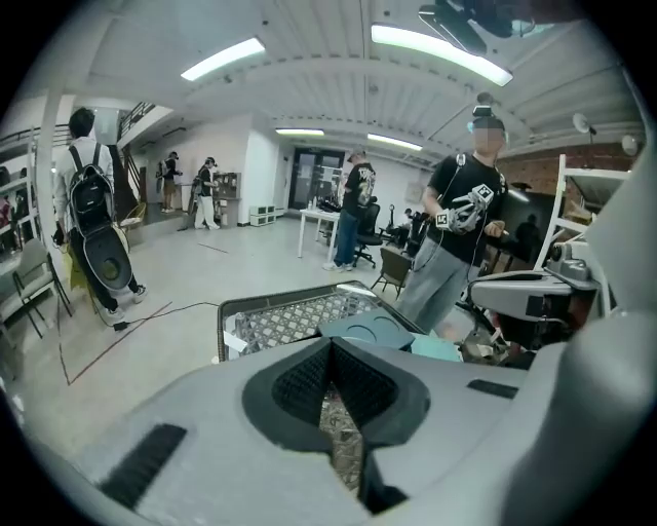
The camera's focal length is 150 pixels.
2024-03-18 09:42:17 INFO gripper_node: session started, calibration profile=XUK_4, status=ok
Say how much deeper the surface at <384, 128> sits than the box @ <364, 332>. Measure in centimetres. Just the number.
251.3
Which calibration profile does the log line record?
The log line records the calibration profile as XUK_4.
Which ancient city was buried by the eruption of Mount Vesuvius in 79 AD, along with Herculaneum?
Pompeii
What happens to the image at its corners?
They go black
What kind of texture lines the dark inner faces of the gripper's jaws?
Ridged or bumpy
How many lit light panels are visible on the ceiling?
Four
